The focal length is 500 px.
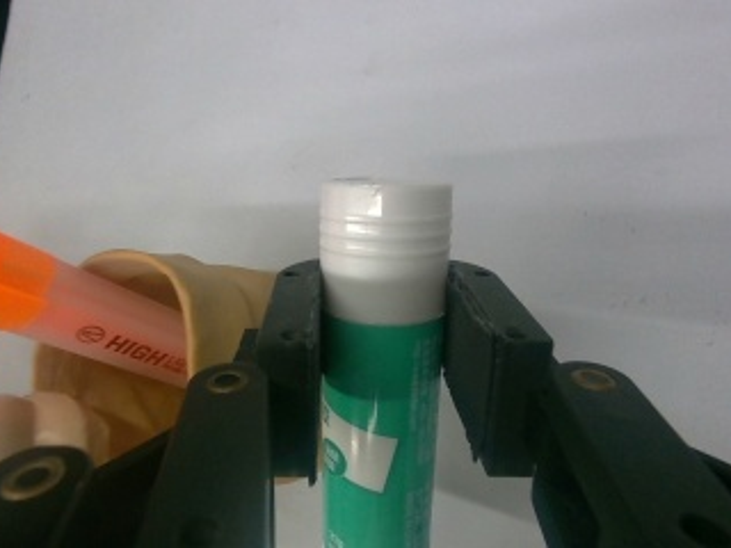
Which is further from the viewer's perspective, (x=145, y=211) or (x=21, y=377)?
(x=21, y=377)

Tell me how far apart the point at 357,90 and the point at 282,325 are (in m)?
0.14

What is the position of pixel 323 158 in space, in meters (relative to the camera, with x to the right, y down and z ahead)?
(-0.017, -0.046, 0.195)

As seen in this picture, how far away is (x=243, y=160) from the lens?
0.723 feet

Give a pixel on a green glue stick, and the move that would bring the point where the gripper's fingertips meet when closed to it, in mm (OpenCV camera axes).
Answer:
[382, 377], offset (0, 12, -26)

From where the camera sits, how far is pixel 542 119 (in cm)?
15.1

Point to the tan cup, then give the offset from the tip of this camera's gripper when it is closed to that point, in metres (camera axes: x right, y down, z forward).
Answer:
(188, 309), offset (-0.042, 0.002, -0.005)

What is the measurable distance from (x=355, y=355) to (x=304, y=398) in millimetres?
17

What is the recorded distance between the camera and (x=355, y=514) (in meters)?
0.09

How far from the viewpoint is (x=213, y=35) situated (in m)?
0.24

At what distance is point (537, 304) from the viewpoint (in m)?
0.14

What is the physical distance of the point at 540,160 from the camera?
5.90 inches

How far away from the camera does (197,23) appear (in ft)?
0.83

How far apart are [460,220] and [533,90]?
4.5 cm

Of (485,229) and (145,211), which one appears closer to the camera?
(485,229)

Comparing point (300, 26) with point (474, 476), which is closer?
point (474, 476)

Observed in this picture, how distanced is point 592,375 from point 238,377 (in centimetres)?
5.1

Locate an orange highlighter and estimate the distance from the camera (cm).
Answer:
[3,293], 11.6 cm

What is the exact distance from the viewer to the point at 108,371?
0.16m

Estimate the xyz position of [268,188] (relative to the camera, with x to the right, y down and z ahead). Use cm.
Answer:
(-4.1, -3.6, 20.9)
